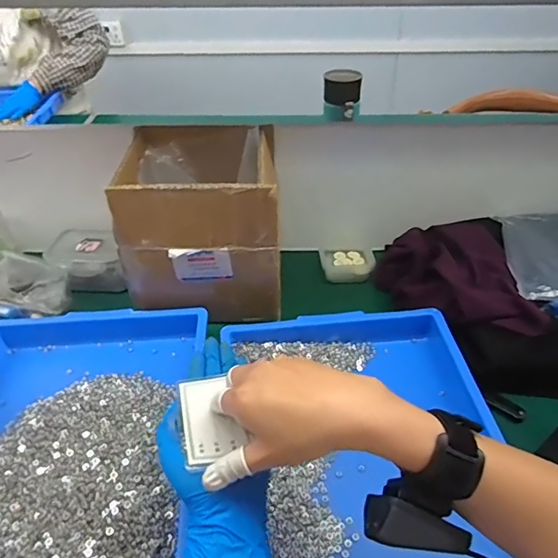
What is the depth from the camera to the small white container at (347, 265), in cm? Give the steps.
Edge pixels: (321, 265), (375, 265)
True size across the line of sight ≈ 8.7 cm
Size in pixels = 375 - 321 = 54 px
Focal length ≈ 500 px
Depth = focal length * true size / size in pixels = 500 * 8.7 / 54 = 80.6 cm
